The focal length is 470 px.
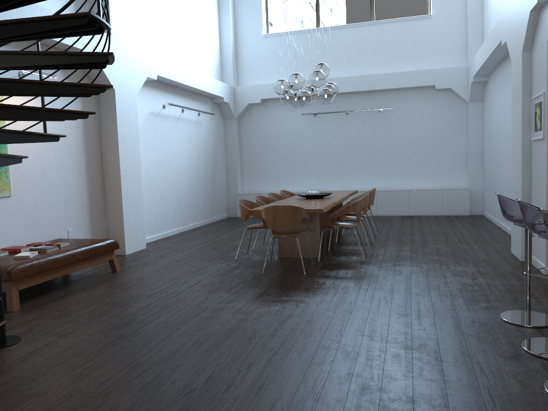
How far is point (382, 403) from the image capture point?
2565 millimetres

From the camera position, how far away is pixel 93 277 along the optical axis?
5.92 metres

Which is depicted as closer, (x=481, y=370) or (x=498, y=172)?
(x=481, y=370)

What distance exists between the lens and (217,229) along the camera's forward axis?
394 inches

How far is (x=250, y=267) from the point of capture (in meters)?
6.13

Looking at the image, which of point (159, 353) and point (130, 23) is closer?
point (159, 353)

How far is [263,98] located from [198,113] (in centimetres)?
194

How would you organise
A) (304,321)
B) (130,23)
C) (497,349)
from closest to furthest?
(497,349) < (304,321) < (130,23)

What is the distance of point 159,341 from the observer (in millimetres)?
3627

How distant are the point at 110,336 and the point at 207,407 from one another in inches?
59.0

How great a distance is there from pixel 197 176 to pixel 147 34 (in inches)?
127

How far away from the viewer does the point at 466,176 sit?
1109 cm

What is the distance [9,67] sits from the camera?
11.9ft

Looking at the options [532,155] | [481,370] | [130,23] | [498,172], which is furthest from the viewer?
[498,172]

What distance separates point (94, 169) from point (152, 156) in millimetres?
1744

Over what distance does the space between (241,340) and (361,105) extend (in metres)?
9.06

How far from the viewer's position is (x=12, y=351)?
139 inches

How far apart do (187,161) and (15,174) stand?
15.3ft

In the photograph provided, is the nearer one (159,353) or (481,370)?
(481,370)

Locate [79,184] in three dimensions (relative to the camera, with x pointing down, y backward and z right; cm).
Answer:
(-30, -685, -281)

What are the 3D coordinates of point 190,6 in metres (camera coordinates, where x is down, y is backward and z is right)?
(-4.39, -10.46, -1.85)

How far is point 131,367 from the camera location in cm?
316

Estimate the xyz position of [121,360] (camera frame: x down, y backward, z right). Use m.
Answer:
(1.07, -3.28, -1.05)
